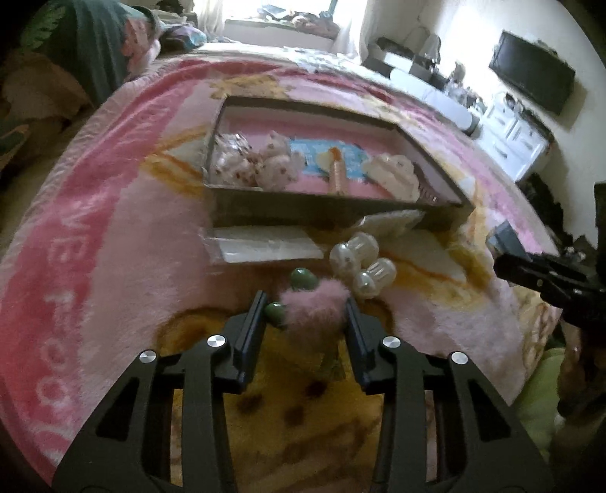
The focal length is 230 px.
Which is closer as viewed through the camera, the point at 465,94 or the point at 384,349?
the point at 384,349

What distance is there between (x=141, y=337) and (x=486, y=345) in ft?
0.897

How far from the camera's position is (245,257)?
0.436ft

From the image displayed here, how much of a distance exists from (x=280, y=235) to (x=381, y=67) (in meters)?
2.809

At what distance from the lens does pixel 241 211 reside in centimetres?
16.3

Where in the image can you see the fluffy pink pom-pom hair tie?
(313, 307)

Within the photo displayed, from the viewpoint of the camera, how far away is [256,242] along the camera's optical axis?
0.149m

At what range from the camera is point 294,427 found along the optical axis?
96 millimetres

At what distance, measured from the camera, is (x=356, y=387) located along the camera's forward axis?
0.385 feet

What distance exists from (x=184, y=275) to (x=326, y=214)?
113mm

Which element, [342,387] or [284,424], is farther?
[342,387]

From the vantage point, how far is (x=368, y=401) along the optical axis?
0.112 meters

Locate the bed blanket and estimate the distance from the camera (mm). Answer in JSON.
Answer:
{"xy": [114, 235], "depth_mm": 142}

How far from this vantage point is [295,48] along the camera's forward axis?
4.013ft

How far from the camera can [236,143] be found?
207 mm

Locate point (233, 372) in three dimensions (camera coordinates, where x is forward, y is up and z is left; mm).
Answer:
(65, -42, 23)

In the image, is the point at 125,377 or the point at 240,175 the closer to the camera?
the point at 125,377

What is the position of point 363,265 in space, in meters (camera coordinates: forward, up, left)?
(0.147, -0.015, -0.039)

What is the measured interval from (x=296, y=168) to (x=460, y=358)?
0.541 ft
